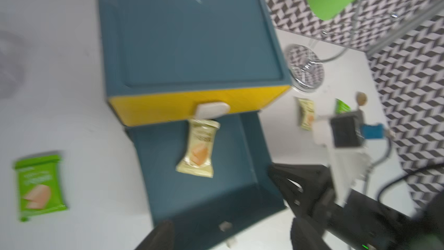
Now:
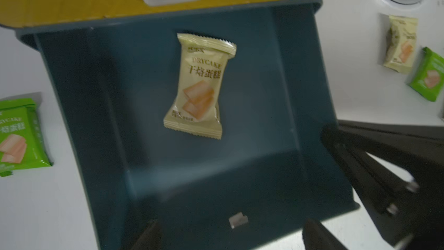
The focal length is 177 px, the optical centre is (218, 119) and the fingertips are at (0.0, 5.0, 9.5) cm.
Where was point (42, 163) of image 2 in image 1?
[62, 207]
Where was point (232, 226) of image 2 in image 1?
[222, 229]
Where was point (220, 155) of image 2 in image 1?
[211, 187]
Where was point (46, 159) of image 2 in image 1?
[64, 204]
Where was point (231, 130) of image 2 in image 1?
[218, 172]
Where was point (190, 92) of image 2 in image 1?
[195, 150]
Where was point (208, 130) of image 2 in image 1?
[205, 172]
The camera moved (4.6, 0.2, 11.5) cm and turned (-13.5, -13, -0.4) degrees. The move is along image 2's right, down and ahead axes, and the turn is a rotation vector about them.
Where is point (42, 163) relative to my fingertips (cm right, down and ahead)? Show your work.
Same point in image 1: (62, 207)
Lens distortion: small
Without the rotation = (62, 207) rotated by (13.5, 13, 0.4) degrees = (130, 150)
Disparity in x = 130 − 42 = 88 px
Pixels from centre = 130 − 218 = -88 px
Depth = (focal length × move right − pixels from centre × move ahead) ÷ disparity = (177 × 4.6 − (-88) × 11.5) ÷ 88 = (814.2 − (-1012)) ÷ 88 = 1826.2 ÷ 88 = 20.8 cm
Right of the camera ≈ -20.9 cm
Down from the camera ≈ 4.8 cm
From the fingertips = (right, down, depth) − fingertips = (-20.9, 4.8, 20.8) − (0.0, 5.0, 9.5) = (-20.9, -0.2, 11.3) cm
If I closed now, would that point be between the fingertips? no
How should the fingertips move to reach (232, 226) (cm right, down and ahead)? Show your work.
Same point in image 1: (222, 229)
Lens distortion: small, but non-square pixels can throw off triangulation
Depth by eye ≈ 17.6 cm
Right of the camera ≈ 1.4 cm
Down from the camera ≈ 9.9 cm
From the fingertips = (right, down, depth) − fingertips = (1.4, 9.9, 17.6) − (0.0, 5.0, 9.5) = (1.4, 4.9, 8.1) cm
If I closed now, would that point be between the fingertips? no
